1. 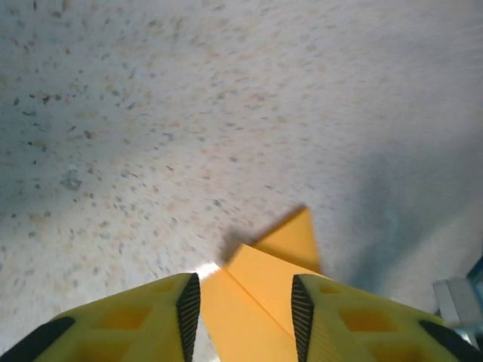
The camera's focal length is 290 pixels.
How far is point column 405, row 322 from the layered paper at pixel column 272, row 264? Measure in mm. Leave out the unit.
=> 133
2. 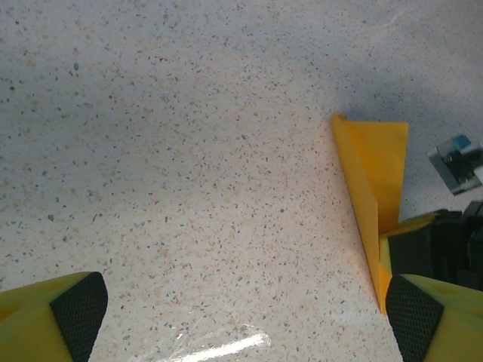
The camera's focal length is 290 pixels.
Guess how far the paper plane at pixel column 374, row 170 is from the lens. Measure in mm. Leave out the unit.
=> 298
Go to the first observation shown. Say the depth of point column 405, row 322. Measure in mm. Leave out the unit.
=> 61
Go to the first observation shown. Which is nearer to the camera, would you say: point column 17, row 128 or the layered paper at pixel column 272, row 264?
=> point column 17, row 128
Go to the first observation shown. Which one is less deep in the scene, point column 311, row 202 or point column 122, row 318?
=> point column 122, row 318
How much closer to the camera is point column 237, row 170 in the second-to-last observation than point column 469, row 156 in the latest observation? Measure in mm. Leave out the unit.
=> 42
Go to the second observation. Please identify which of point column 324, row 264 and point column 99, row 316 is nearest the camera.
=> point column 99, row 316
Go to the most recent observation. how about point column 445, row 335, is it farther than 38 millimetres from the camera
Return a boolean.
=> true
